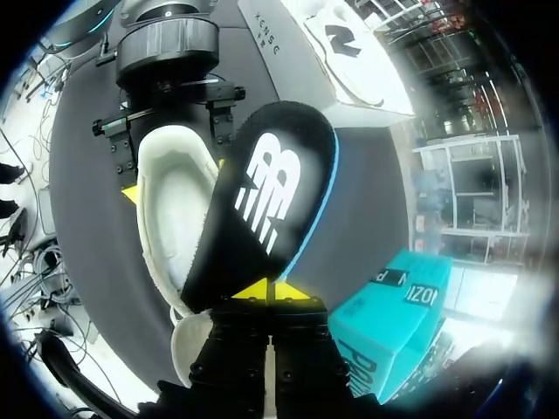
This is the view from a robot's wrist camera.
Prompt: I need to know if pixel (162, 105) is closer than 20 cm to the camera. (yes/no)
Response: yes

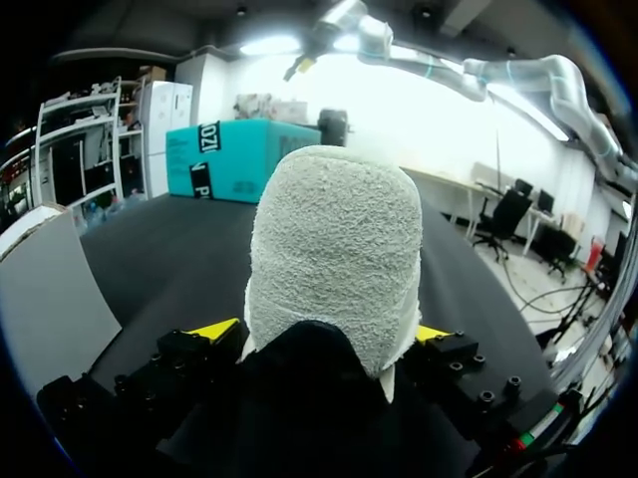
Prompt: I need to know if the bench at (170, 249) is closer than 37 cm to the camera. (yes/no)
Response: yes

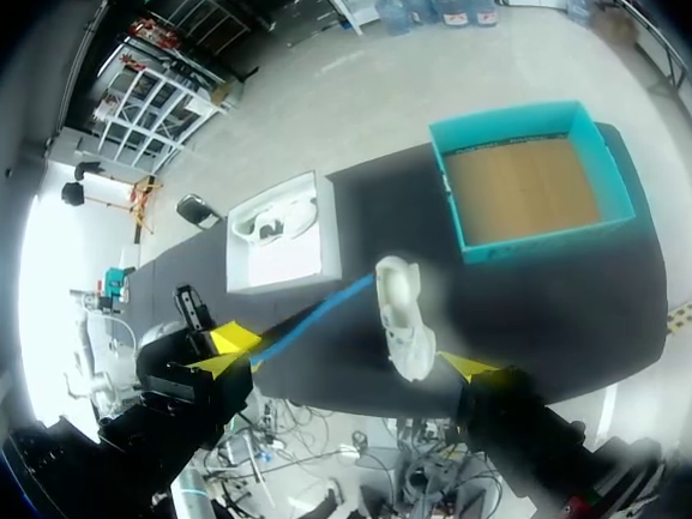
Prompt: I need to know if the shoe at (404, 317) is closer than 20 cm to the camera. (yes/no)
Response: no

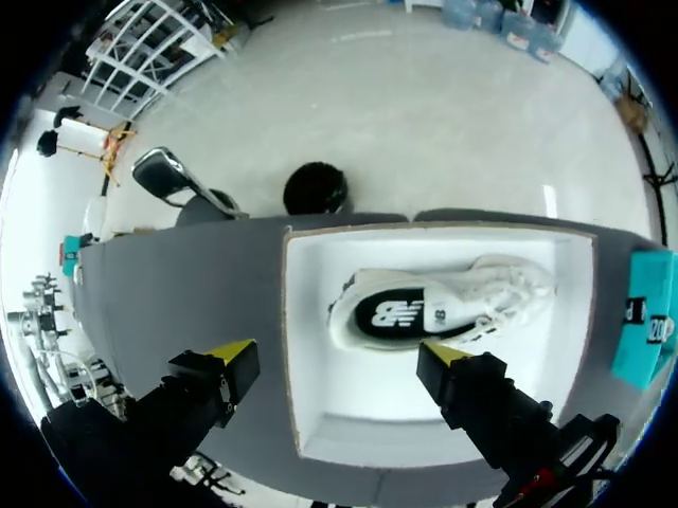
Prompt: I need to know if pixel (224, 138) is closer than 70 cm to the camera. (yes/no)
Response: no

